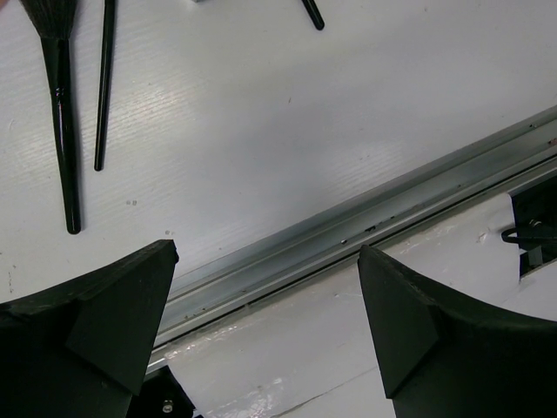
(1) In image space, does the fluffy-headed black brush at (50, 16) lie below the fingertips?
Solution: no
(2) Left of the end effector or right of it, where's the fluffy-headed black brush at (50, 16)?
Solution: left
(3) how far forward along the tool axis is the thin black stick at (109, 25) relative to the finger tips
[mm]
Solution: 186 millimetres
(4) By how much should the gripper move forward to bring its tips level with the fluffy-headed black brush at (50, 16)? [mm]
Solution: 175 millimetres
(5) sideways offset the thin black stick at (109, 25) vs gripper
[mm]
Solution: left by 123 millimetres
